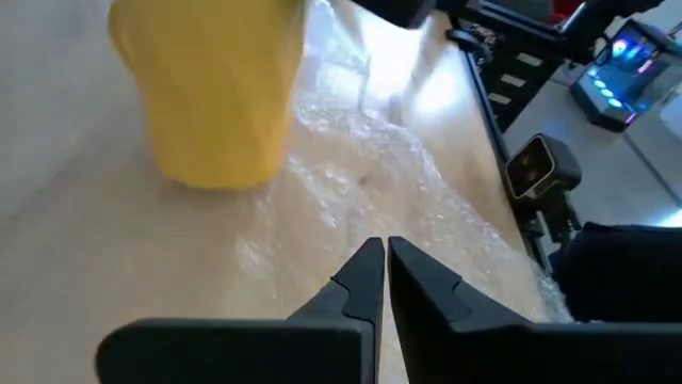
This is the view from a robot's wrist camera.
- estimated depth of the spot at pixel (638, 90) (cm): 219.7
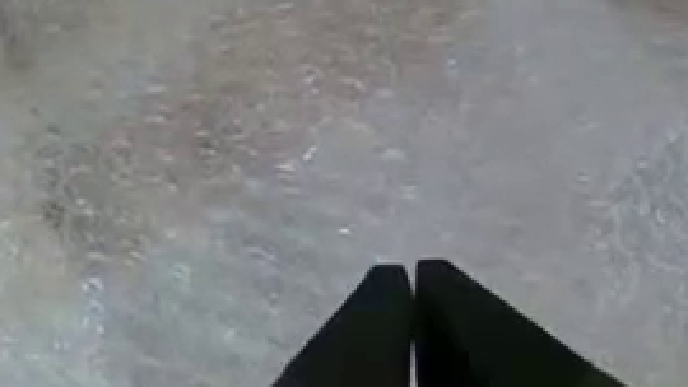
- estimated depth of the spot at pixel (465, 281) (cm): 9.6
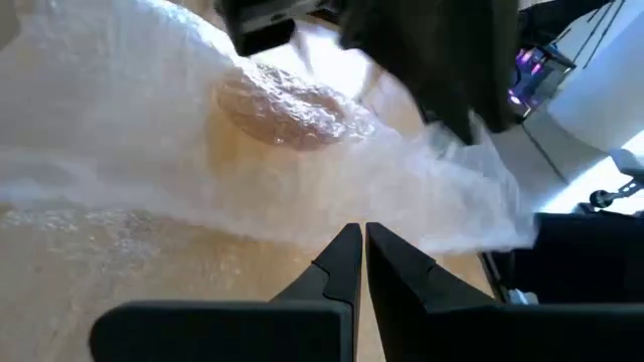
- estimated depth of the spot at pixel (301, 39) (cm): 50.8
